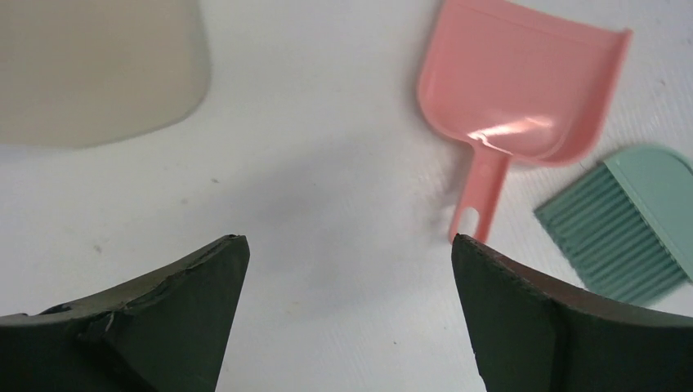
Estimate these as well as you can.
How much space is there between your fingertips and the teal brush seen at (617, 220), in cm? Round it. about 25 centimetres
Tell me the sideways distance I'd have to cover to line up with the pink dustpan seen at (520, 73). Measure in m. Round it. right by 0.14 metres
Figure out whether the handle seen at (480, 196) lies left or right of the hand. right
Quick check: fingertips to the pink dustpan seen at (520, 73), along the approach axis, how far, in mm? about 183 millimetres
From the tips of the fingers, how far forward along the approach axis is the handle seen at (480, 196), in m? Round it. about 0.11 metres
